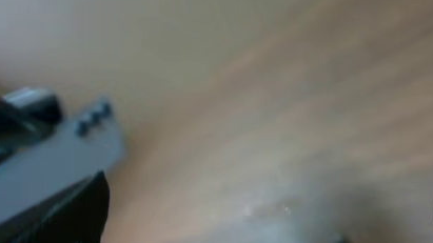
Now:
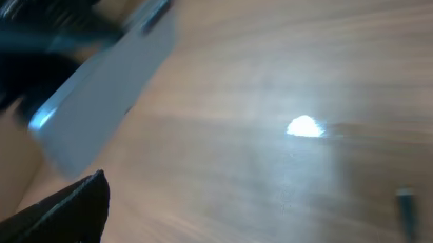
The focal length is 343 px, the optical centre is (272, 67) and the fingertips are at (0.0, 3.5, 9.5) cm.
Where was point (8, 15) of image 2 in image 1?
out of view
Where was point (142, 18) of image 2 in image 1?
[77, 120]
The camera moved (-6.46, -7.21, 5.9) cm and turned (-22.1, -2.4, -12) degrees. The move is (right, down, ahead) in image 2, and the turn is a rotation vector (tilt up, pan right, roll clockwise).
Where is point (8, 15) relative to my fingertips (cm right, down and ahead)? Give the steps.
In image 1: out of view, so can't triangulate
Depth by eye ≈ 19.7 cm
Right of the camera ≈ -15.4 cm
Down from the camera ≈ -3.0 cm
Offset = (right, down, depth) - fingertips = (-15.4, -3.0, 19.7) - (0.0, 3.5, 9.5) = (-15.4, -6.5, 10.2) cm
Would the fingertips close on that exact spot? no
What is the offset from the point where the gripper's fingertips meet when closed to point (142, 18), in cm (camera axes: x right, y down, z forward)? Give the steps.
In image 1: (77, 120)
Lens distortion: small
Corrected for the turn = (77, 120) rotated by (22.1, 2.4, 12) degrees = (96, -55)
Shift in y = -55 - 18 = -73 px
Pixels from centre = -55 - 67 = -122 px
Depth = (focal length * move down - pixels from centre * move ahead) / shift = (343 * (-7.21) - (-122) * 5.9) / (-73) = (-2473.03 - (-719.8)) / (-73) = -1753.23 / (-73) = 24.0 cm
Right of the camera = (x - centre x) * depth / focal length = (142 - 272) * 24.0 / 343 = -9.1 cm
Down from the camera = (y - centre y) * depth / focal length = (18 - 67) * 24.0 / 343 = -3.4 cm
Offset = (right, down, depth) - fingertips = (-9.1, -3.4, 24.0) - (0.0, 3.5, 9.5) = (-9.1, -6.9, 14.5) cm
Would the fingertips close on that exact spot? no
